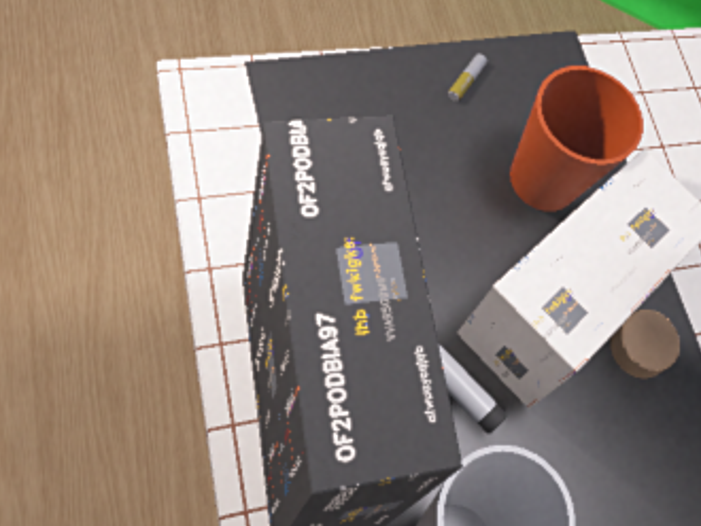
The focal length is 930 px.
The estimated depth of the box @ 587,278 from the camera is 21.6 inches.
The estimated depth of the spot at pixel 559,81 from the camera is 23.9 inches.
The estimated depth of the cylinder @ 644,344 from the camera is 24.1 inches.
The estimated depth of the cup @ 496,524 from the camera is 22.0 inches.
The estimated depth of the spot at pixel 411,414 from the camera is 15.3 inches.
